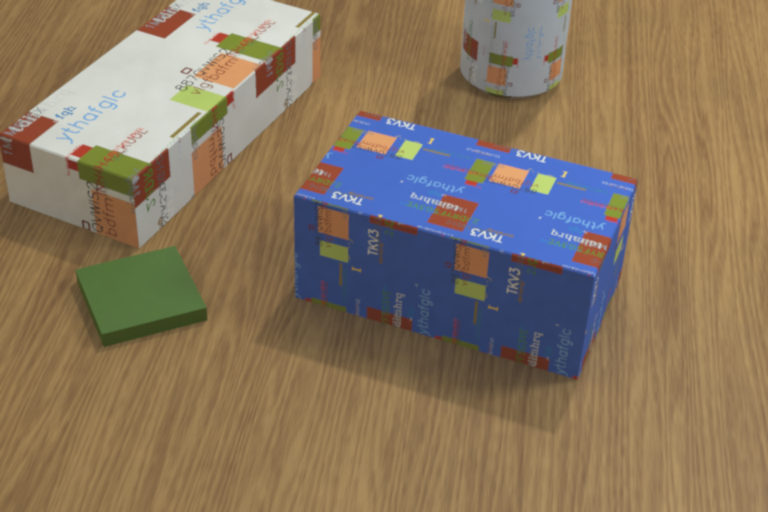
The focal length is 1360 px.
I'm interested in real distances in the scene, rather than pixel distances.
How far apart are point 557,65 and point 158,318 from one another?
331 millimetres

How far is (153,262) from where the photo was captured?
0.738 meters

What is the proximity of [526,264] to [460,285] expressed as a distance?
0.040 meters

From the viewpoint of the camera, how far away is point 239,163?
828 mm

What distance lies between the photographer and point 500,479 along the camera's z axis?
637mm

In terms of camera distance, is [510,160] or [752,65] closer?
[510,160]

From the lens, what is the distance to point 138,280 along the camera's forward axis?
0.726 m

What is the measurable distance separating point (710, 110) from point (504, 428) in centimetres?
32.9

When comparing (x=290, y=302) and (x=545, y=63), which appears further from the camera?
(x=545, y=63)

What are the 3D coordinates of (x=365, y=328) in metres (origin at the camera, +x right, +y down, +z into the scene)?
(-0.010, 0.038, 0.715)

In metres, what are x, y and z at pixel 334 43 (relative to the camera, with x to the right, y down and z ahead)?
(-0.034, -0.147, 0.942)

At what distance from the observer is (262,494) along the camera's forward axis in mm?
625

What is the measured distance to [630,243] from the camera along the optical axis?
778 millimetres

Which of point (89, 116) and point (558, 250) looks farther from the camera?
point (89, 116)

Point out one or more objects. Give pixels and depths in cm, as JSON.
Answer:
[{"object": "tile", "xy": [140, 295], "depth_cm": 71.7}]

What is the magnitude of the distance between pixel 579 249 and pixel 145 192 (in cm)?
24.3

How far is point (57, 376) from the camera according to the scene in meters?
0.681

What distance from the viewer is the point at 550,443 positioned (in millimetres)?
655
